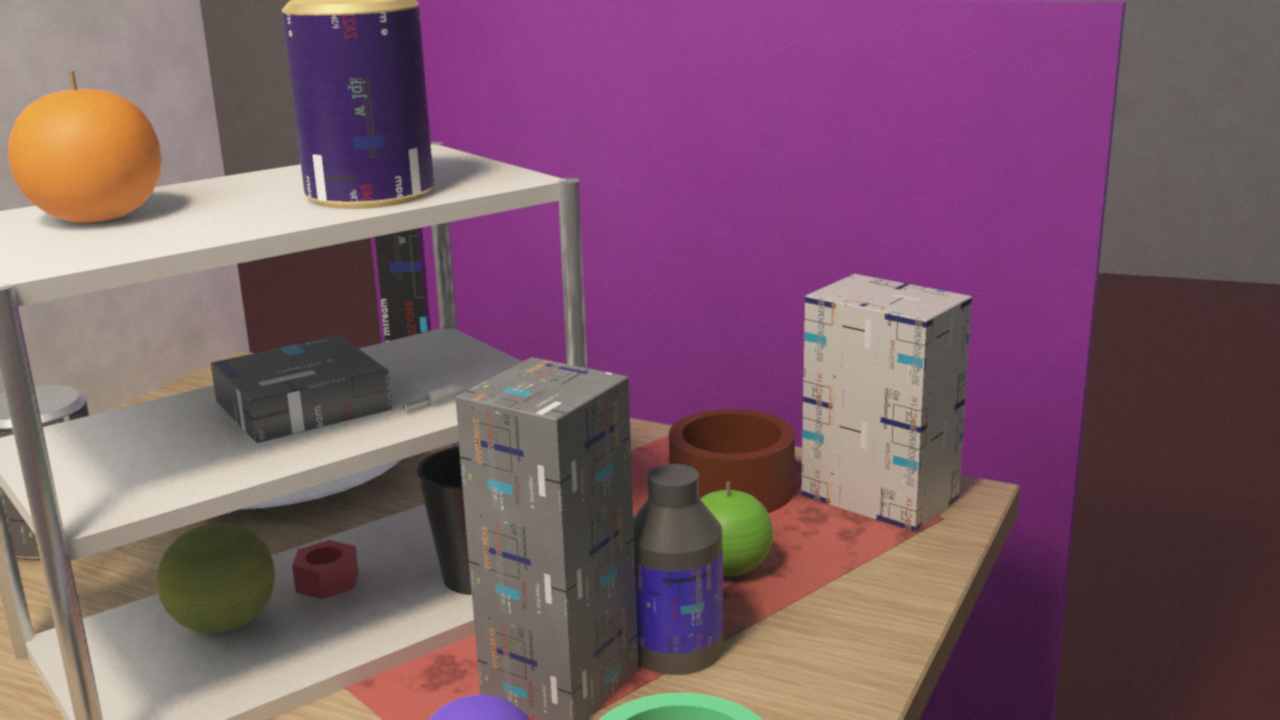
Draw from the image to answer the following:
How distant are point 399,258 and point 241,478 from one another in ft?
1.42

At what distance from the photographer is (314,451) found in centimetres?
73.2

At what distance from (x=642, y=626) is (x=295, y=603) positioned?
0.776ft

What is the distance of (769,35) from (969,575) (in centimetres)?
59.1

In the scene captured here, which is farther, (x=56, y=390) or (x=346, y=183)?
(x=56, y=390)

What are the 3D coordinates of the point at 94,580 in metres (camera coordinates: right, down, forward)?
(-0.380, 0.154, 0.893)

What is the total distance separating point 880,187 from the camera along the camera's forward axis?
1.23 m

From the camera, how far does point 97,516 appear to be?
0.66 m

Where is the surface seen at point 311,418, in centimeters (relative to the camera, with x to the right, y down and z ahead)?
(-19.5, 3.5, 75.9)

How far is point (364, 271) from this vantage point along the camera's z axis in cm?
435.3

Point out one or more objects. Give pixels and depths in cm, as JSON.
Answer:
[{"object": "can", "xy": [359, 101], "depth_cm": 68.8}, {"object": "box", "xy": [300, 387], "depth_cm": 75.3}]

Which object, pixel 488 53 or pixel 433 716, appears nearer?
pixel 433 716

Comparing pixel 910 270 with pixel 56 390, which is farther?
pixel 910 270

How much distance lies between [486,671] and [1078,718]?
147.1 cm

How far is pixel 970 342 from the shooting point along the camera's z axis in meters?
1.24

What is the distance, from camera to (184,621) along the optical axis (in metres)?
0.78

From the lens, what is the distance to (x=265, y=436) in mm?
746

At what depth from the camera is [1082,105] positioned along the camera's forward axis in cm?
112.0
